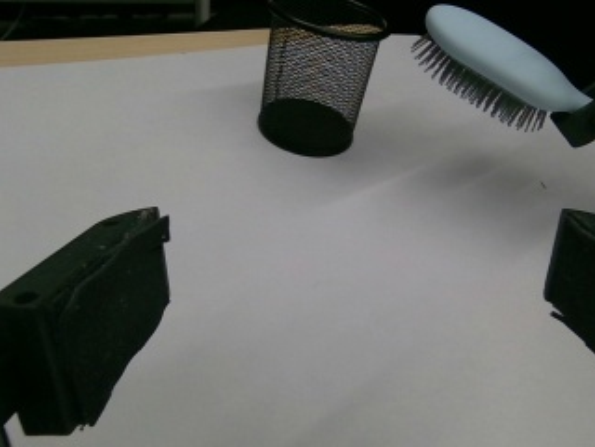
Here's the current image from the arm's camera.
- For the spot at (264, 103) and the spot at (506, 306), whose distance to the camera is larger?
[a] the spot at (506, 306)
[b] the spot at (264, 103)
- b
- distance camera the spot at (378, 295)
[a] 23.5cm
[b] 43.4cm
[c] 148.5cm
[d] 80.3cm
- a
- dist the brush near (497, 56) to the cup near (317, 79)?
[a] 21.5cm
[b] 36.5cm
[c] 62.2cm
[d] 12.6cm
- d
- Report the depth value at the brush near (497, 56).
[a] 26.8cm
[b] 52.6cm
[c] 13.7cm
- a
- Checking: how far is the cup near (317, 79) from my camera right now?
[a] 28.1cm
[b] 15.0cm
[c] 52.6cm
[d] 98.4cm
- a
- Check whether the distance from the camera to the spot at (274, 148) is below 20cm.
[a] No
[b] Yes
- a
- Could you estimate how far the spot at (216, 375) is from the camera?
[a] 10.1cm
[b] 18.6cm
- b
